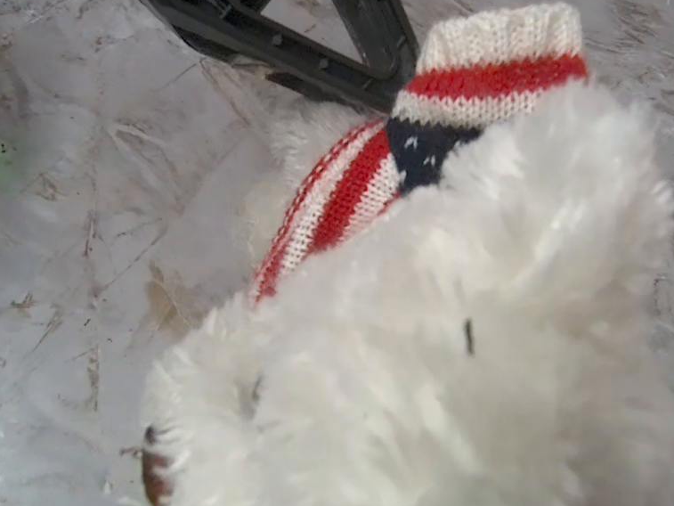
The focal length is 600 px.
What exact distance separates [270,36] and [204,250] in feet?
0.783

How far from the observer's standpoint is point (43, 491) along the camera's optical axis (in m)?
0.310

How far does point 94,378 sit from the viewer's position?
344mm

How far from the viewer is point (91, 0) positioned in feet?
1.655

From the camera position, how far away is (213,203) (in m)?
0.417

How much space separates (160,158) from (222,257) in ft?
0.289

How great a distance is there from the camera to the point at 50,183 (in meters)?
0.405

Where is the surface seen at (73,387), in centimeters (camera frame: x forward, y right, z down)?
(33.9, -14.3, 6.8)

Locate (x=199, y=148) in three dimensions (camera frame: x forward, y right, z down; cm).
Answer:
(44.0, -9.8, -7.1)

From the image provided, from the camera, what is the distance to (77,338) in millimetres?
353

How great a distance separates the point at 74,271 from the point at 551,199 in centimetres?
34.4

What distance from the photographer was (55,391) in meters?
0.336

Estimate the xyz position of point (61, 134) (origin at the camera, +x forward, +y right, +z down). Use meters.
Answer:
(0.428, -0.190, -0.078)

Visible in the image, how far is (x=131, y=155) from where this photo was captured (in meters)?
0.428

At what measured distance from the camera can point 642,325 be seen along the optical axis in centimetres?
8.9
